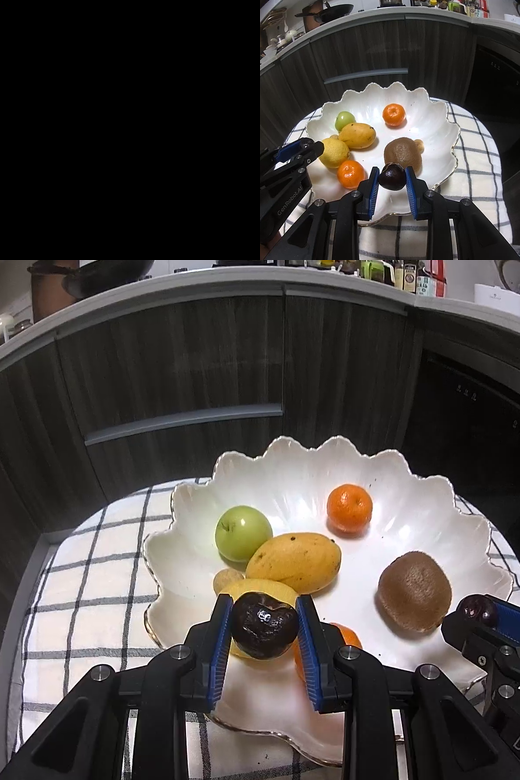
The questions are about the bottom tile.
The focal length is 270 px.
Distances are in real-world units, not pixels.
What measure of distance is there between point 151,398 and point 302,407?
0.41m

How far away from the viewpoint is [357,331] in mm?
558

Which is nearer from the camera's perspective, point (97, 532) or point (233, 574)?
point (233, 574)

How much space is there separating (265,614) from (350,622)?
0.12 metres

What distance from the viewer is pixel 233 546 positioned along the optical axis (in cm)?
21.7

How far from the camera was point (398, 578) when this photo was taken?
0.18 metres

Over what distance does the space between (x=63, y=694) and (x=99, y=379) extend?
2.328 ft

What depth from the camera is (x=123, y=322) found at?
465mm

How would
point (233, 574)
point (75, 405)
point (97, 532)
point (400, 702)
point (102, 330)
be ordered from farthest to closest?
1. point (75, 405)
2. point (102, 330)
3. point (97, 532)
4. point (233, 574)
5. point (400, 702)

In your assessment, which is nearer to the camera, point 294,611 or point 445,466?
point 294,611

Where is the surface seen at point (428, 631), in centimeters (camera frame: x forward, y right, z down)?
(17.8, 13.9, 9.1)

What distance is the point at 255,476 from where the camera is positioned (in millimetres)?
272

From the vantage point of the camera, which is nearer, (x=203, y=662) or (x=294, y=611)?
(x=203, y=662)

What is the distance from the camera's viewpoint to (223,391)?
0.66 meters

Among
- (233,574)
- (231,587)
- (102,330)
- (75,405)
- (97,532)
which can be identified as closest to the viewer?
(231,587)

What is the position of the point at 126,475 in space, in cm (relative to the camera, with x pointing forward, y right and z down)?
(77.0, -42.0, -14.3)

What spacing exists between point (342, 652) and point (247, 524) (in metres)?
0.15

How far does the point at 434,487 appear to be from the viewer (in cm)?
23.3

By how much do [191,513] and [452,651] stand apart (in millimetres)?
245

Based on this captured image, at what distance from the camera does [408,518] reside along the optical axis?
9.95 inches

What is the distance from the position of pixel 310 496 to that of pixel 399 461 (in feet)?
0.35

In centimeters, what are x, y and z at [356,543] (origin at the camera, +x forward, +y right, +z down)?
(25.6, 9.6, 2.3)

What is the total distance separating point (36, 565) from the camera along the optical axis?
2.599ft
